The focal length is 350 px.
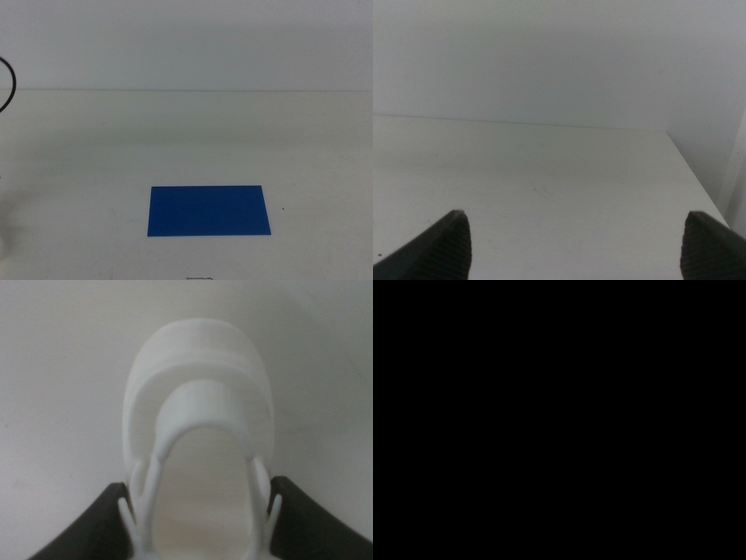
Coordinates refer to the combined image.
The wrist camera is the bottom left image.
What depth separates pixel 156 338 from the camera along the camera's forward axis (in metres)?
0.139

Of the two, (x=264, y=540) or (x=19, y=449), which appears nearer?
(x=264, y=540)

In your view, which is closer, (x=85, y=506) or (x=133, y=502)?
(x=133, y=502)

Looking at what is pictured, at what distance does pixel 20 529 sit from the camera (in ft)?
0.545

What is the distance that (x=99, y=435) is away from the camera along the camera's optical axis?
0.491ft

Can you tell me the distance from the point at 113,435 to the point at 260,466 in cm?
6.6

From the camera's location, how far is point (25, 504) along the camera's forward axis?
161 mm

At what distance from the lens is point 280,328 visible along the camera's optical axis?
0.136 meters

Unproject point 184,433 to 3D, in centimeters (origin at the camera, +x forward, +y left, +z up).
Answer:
(13.5, 0.1, -0.5)

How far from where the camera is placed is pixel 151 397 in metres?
0.138

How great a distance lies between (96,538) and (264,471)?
3.63 inches

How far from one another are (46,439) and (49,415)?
1.1 cm

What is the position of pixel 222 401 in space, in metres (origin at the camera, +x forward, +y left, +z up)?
(0.138, -0.014, 0.007)

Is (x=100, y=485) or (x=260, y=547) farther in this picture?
(x=100, y=485)

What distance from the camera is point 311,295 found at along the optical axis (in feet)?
0.428

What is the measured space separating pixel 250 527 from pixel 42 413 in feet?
0.308

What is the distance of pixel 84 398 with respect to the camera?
0.144 meters

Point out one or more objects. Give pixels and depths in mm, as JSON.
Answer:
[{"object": "shoe", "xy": [197, 428], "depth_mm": 136}]
